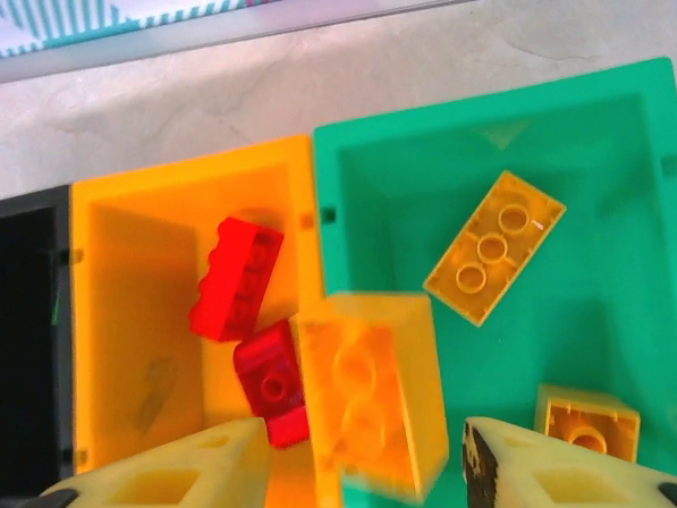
Question: After rotating the image 180 degrees, would the flat orange-yellow brick seen at (494, 247) be shown higher than the smaller orange-yellow brick seen at (586, 422)?
Answer: No

Question: If this photo were flipped vertically, would the flat orange-yellow brick seen at (494, 247) appear on the left or right side of the gripper?
Answer: Right

Question: If someone accidentally deleted half the image and the flat orange-yellow brick seen at (494, 247) survived, which half went, left or right?
Answer: Left

